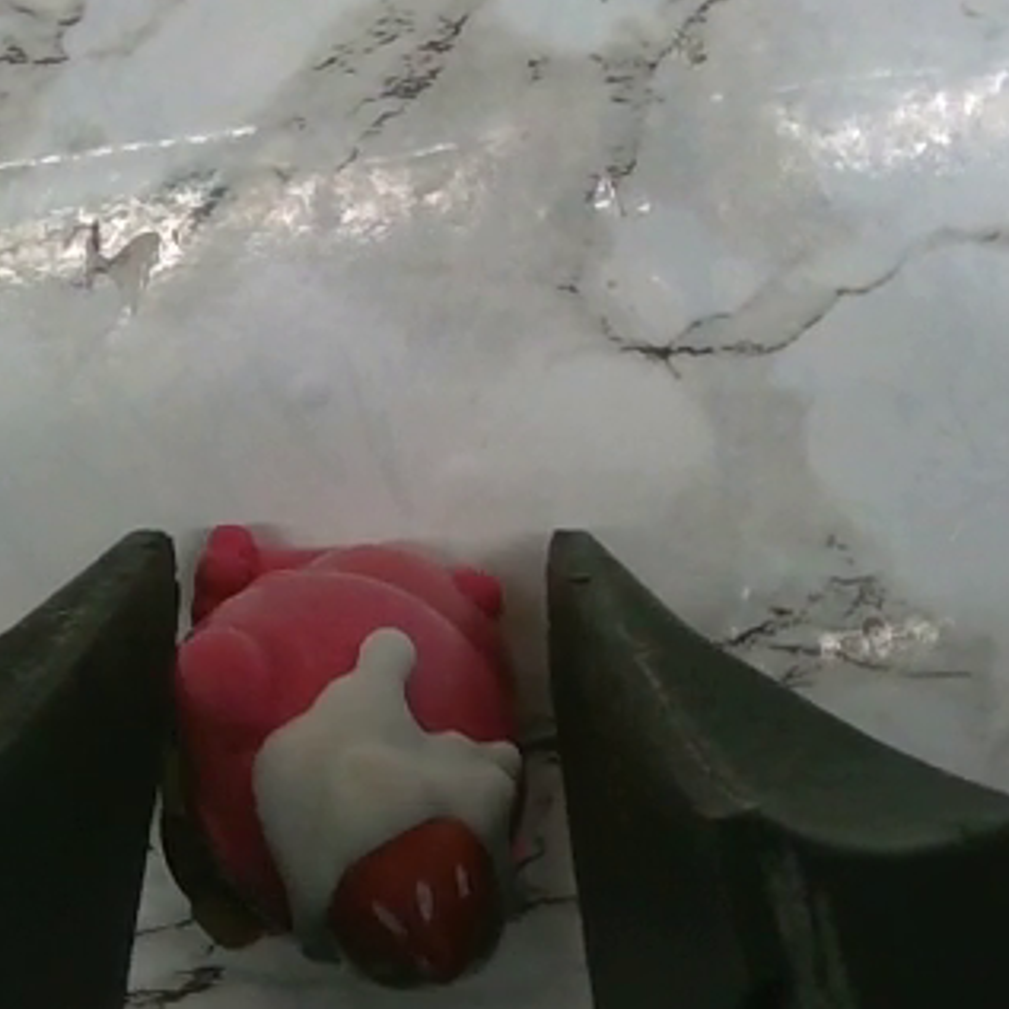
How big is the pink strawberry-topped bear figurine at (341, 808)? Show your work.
True span: about 4.2 cm
Endpoints: (329, 957), (364, 545)
Span in pixels = sqrt((364 - 329)^2 + (957 - 545)^2) = 413 px
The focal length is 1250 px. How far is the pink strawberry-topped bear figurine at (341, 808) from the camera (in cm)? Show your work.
Depth = focal length * true span / span in pixels = 1250 * 4.2 / 413 = 12.7 cm
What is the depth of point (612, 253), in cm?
15.1
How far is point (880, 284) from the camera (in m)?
0.147
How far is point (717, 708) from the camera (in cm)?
9.2
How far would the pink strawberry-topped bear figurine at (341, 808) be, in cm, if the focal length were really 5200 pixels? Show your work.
Depth = focal length * true span / span in pixels = 5200 * 4.2 / 413 = 52.9 cm
